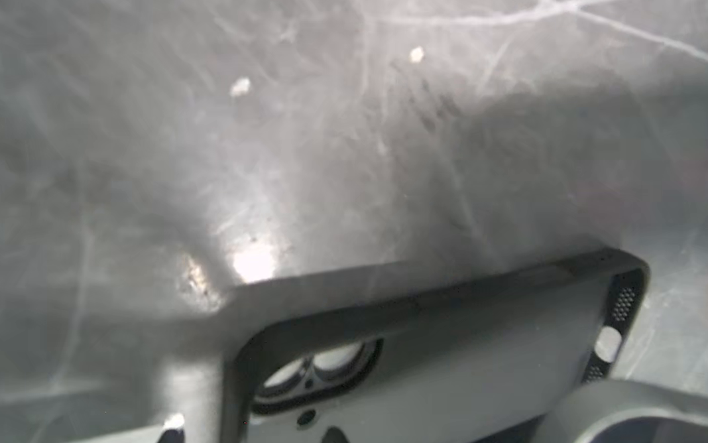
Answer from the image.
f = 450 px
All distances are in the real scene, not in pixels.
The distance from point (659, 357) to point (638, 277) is 0.081m.
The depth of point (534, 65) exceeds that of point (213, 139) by 0.040m.
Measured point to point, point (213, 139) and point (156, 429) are 0.066m apart.
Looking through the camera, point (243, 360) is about 0.102m away.
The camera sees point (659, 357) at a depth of 0.239m.
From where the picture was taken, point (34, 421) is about 0.080m away.
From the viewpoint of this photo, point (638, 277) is 0.180m away.
